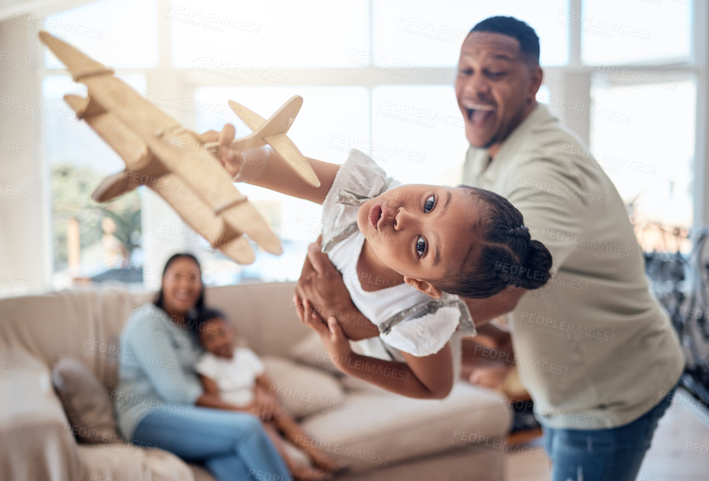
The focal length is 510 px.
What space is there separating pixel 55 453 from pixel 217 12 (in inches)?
87.1

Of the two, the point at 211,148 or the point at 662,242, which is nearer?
the point at 211,148

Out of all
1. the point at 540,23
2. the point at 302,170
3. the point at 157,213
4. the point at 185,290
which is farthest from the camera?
the point at 157,213

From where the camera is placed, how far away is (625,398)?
0.90 metres

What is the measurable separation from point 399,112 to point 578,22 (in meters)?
1.04

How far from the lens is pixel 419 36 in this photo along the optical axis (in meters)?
2.58

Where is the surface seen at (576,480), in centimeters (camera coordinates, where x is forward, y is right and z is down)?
(92, 40, 43)

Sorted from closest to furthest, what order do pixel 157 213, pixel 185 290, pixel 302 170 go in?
pixel 302 170 → pixel 185 290 → pixel 157 213

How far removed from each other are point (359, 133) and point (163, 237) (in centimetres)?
144

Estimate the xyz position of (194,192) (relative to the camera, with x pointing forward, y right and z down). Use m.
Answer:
(0.57, -0.18, -0.05)

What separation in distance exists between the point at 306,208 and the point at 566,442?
158 cm

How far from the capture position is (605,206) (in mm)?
833

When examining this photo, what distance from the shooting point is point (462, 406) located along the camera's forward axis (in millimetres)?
2209

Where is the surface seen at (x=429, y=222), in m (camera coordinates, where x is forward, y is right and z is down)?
(0.57, 0.08, -0.02)

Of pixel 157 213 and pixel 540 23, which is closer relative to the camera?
pixel 540 23

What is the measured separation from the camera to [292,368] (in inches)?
91.5

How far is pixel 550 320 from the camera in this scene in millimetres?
858

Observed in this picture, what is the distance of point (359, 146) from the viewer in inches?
51.1

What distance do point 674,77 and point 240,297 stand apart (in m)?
2.99

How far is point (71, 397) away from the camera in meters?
1.69

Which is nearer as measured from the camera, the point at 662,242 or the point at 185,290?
the point at 185,290

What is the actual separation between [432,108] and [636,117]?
1.38 m

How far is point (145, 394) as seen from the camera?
187 centimetres
